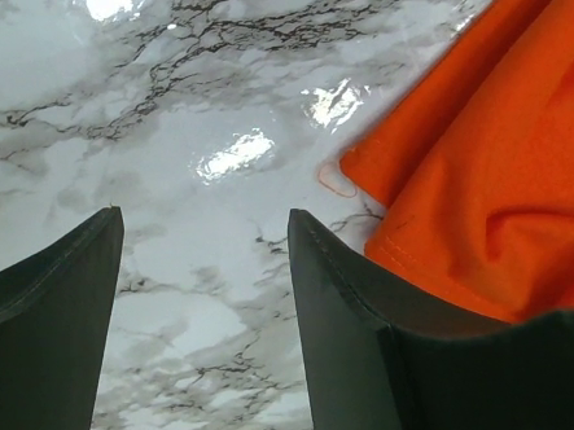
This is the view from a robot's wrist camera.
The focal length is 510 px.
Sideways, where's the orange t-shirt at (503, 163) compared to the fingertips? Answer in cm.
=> right: 12.0
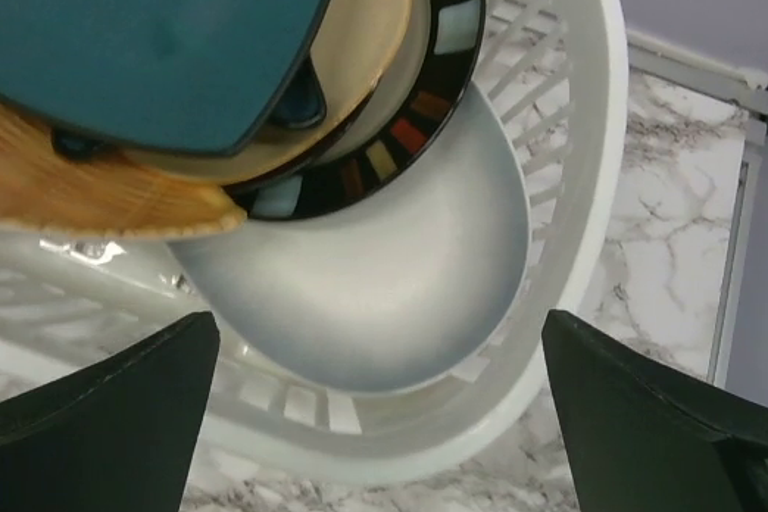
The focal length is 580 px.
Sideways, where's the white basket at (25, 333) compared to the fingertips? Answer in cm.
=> left: 14.3
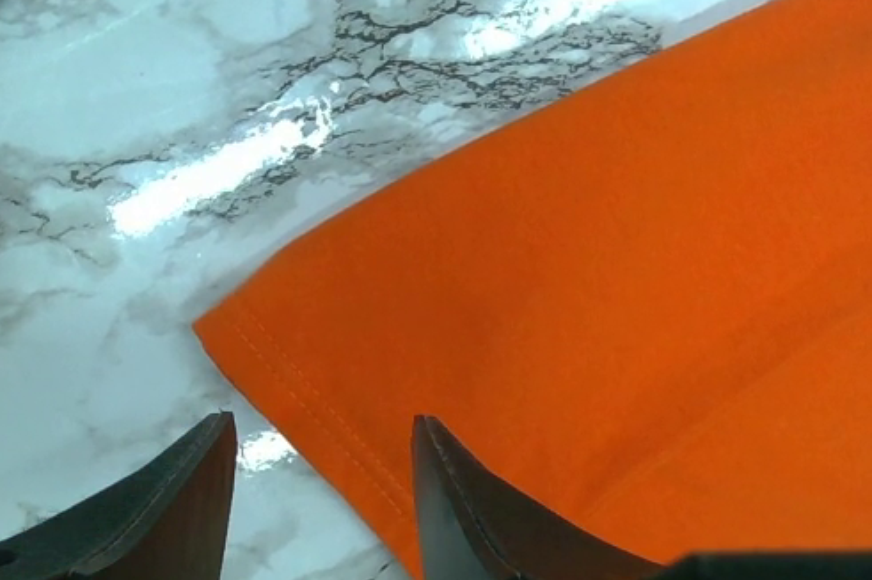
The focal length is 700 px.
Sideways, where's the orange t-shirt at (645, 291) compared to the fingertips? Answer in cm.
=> right: 10.3
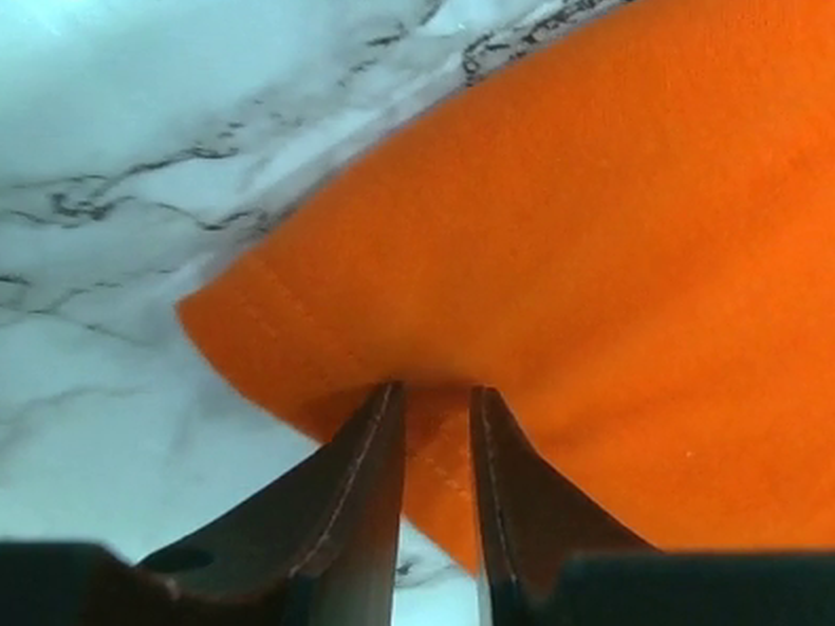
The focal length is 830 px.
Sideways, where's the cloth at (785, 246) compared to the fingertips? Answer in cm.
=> right: 6.6
